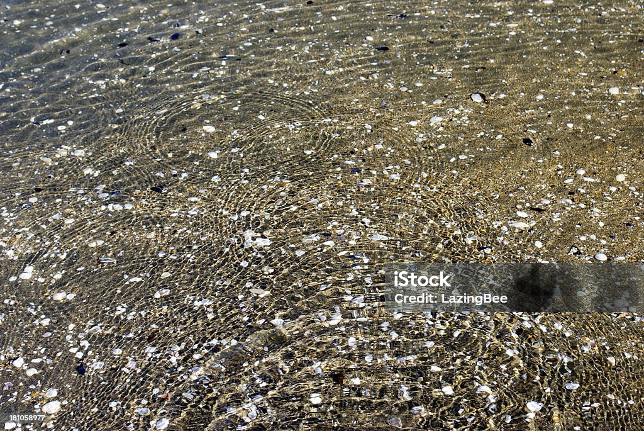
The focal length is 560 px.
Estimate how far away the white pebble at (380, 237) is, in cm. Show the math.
Endpoints: (370, 237), (388, 238)
Actual size ≈ 13.7 cm
Size in pixels = √((388 − 370)² + (238 − 237)²) = 18 px
Distance = focal length × actual size ÷ size in pixels = 560 × 13.7 ÷ 18 = 426.2 cm
